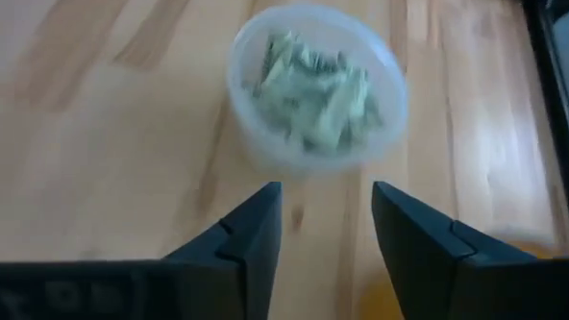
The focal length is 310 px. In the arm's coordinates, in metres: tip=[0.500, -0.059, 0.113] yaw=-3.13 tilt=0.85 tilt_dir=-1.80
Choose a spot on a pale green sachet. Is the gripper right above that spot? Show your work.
Pale green sachet: pixel (316, 103)
Going straight down, the gripper lands at: (274, 248)
Error right in the picture ≈ 0.005 m
Error up in the picture ≈ 0.062 m
Picture right, in the arm's axes = (cos(yaw), sin(yaw)) = (cos(-3.13), sin(-3.13)) = (-1.000, -0.012)
Picture up, in the arm's axes = (-sin(yaw), cos(yaw)) = (0.012, -1.000)
Move = error right * picture right + error up * picture up = 0.005 * (-1.000, -0.012) + 0.062 * (0.012, -1.000) = (-0.004, -0.062) m
New position = tip + move = (0.500, -0.059) + (-0.004, -0.062) = (0.496, -0.121) m
Distance to move = sqrt((-0.004)^2 + (-0.062)^2) = 0.062 m
Lined up (within 0.02 m)? 0.062 >= 0.02, so no
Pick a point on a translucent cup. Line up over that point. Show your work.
Translucent cup: pixel (331, 31)
Going straight down, the gripper lands at: (274, 248)
Error right in the picture ≈ 0.017 m
Error up in the picture ≈ 0.124 m
Picture right, in the arm's axes = (cos(yaw), sin(yaw)) = (cos(-3.13), sin(-3.13)) = (-1.000, -0.012)
Picture up, in the arm's axes = (-sin(yaw), cos(yaw)) = (0.012, -1.000)
Move = error right * picture right + error up * picture up = 0.017 * (-1.000, -0.012) + 0.124 * (0.012, -1.000) = (-0.016, -0.124) m
New position = tip + move = (0.500, -0.059) + (-0.016, -0.124) = (0.484, -0.183) m
Distance to move = sqrt((-0.016)^2 + (-0.124)^2) = 0.125 m
Lined up to begin with (within 0.02 m)? 0.125 >= 0.02, so no
